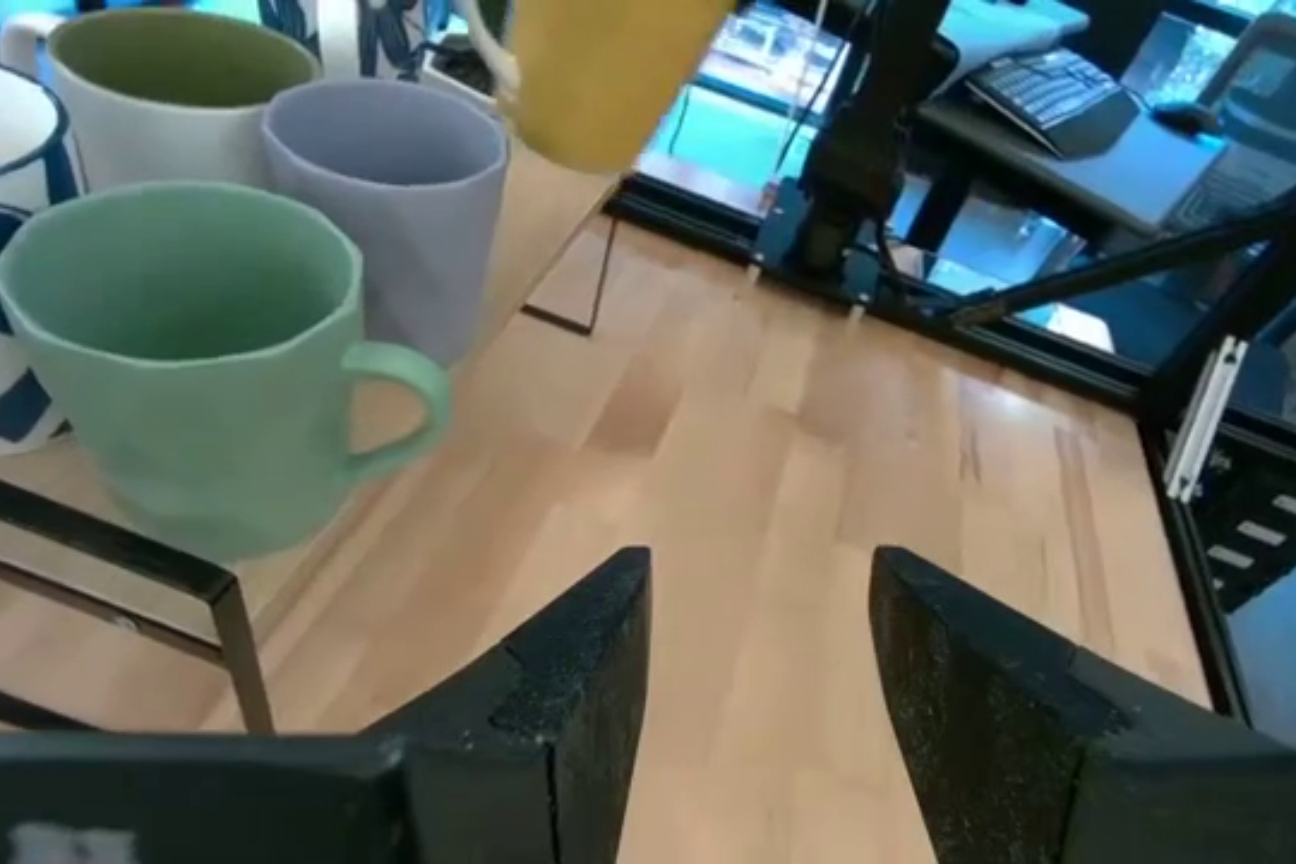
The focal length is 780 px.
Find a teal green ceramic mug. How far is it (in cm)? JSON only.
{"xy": [176, 284], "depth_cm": 24.5}
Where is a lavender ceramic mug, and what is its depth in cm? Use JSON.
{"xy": [387, 152], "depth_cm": 33.0}
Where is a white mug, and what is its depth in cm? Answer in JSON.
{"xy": [169, 73], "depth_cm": 33.1}
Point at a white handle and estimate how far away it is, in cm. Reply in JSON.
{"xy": [15, 44], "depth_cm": 31.3}
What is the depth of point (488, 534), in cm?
47.9
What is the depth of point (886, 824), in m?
0.416
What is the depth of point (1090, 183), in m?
1.050
